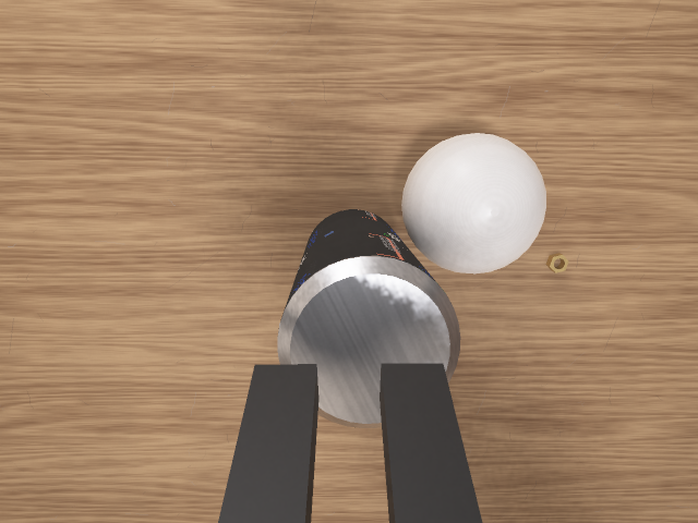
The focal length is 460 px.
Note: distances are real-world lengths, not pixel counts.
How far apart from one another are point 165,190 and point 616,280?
261mm

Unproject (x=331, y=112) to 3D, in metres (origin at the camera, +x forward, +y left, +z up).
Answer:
(0.243, 0.010, 0.079)

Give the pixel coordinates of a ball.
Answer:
(473, 203)

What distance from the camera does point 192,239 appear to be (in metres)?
0.255

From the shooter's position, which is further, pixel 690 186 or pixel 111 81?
pixel 690 186

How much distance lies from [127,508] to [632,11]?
1.336 feet

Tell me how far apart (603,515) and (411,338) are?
272 mm

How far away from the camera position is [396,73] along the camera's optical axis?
240mm

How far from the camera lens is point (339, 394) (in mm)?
131

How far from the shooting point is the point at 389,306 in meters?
0.126

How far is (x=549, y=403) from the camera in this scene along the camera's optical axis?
11.15 inches

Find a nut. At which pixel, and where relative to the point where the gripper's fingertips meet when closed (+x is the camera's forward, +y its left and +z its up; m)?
(560,266), offset (0.160, -0.120, 0.024)

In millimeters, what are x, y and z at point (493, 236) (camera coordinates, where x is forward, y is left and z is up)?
(193, -61, 10)

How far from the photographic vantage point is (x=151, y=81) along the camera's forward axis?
237 mm

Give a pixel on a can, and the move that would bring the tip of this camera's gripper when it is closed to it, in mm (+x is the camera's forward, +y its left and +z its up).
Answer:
(363, 315), offset (24, -4, 12)

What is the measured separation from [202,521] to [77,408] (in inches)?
4.17

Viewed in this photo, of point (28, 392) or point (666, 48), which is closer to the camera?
point (666, 48)

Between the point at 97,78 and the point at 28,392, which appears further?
the point at 28,392

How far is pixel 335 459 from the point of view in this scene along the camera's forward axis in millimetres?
287

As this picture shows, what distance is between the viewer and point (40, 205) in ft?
0.816
